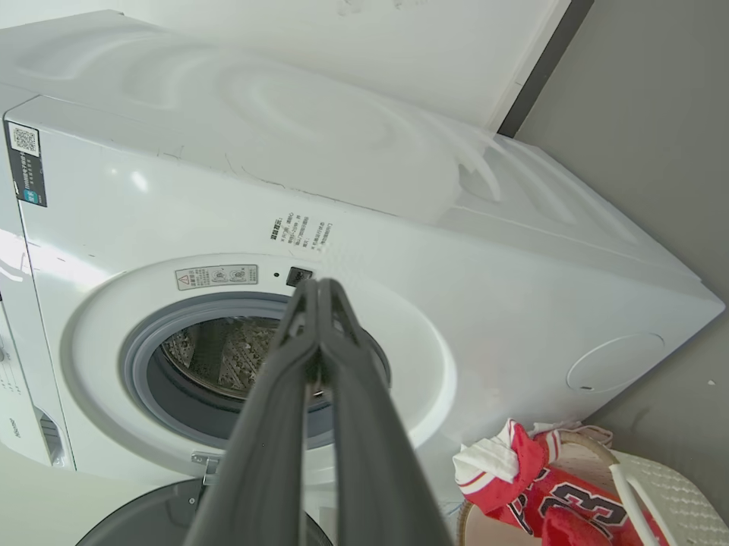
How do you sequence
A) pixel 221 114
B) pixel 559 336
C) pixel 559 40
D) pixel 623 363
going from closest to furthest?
pixel 221 114 → pixel 559 336 → pixel 623 363 → pixel 559 40

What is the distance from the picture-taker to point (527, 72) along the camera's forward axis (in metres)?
0.83

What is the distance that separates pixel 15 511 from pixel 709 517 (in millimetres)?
1485

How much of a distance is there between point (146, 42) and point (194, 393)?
526 millimetres

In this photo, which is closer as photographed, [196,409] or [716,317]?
[716,317]

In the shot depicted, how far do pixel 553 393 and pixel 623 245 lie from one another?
0.20 m

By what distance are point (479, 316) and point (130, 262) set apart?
13.44 inches

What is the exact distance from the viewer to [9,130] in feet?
0.76

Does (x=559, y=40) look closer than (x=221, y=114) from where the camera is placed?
No

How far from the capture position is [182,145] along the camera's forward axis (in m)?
0.28

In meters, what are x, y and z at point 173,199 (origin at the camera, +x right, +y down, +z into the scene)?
(-0.151, -0.059, 0.279)

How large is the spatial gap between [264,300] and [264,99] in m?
0.25

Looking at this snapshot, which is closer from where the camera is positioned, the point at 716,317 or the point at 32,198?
the point at 32,198

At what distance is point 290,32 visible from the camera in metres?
0.73

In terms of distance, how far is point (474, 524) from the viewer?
575 millimetres

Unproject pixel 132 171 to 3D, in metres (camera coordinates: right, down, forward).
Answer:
(-0.174, -0.077, 0.261)

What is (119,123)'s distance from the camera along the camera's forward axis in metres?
0.27

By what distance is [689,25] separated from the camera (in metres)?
0.57

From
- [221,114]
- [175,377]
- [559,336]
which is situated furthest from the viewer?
[175,377]

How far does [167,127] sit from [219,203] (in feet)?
0.27

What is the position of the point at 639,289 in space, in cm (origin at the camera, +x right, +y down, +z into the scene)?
(27.6, 1.6, 41.1)

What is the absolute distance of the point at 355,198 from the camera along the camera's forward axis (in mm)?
316

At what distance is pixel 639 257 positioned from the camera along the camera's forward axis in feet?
1.53
